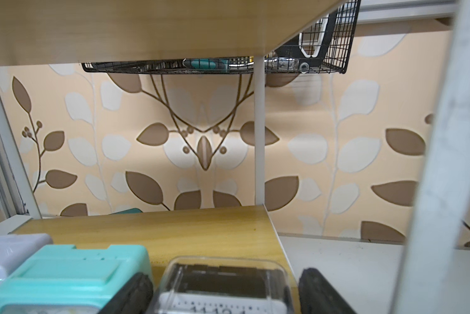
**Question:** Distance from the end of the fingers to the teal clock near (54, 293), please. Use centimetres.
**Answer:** about 7.1 centimetres

